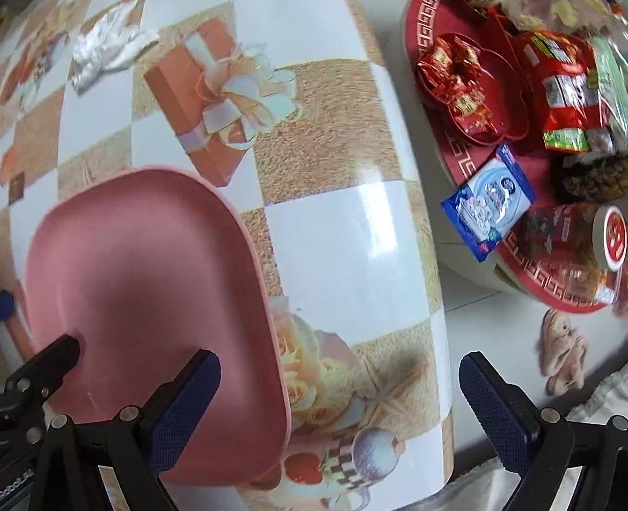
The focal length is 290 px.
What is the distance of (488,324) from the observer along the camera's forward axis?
151mm

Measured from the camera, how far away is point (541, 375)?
0.156 m

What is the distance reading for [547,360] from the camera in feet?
0.509

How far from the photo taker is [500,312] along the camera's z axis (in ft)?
0.495

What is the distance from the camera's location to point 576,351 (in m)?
0.155

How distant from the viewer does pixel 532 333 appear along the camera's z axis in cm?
15.4

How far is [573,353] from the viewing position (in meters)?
0.155

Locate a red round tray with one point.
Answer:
(467, 155)
